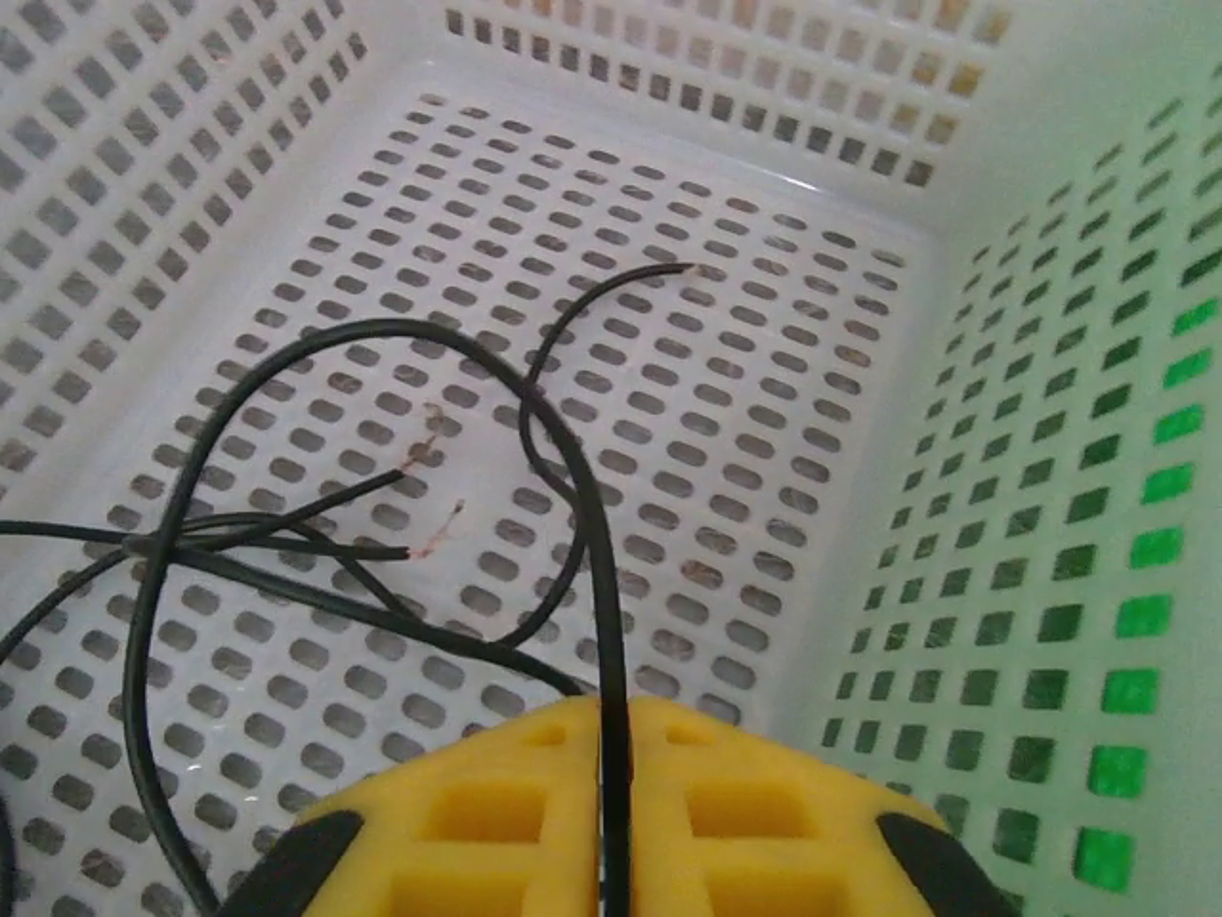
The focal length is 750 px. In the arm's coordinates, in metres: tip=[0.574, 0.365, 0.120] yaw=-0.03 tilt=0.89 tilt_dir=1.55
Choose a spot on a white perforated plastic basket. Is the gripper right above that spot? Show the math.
White perforated plastic basket: at (905, 457)
Going straight down, the gripper lands at: (626, 762)
Error right in the image ~ 0.069 m
Error up in the image ~ 0.069 m
Image right, in the arm's axes = (cos(yaw), sin(yaw)) = (cos(-0.03), sin(-0.03)) = (1.000, -0.030)
Image up, in the arm's axes = (-sin(yaw), cos(yaw)) = (0.030, 1.000)
Move = error right * image right + error up * image up = 0.069 * (1.000, -0.030) + 0.069 * (0.030, 1.000) = (0.071, 0.067) m
New position = tip + move = (0.574, 0.365) + (0.071, 0.067) = (0.645, 0.432) m
Length of the move = sqrt(0.071**2 + 0.067**2) = 0.098 m
Lined up (within 0.02 m)? 0.098 >= 0.02, so no
